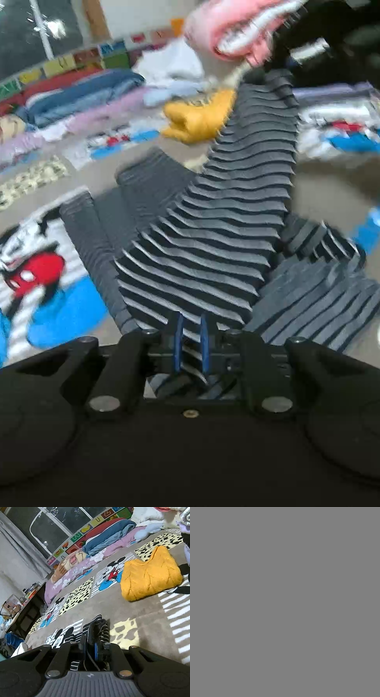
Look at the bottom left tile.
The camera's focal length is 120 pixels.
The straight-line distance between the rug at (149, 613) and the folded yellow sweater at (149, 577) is 0.10m.
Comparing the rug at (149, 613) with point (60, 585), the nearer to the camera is the rug at (149, 613).
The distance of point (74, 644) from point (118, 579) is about 0.50m.
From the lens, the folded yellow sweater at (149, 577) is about 0.31m away.
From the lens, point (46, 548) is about 1.59m away.
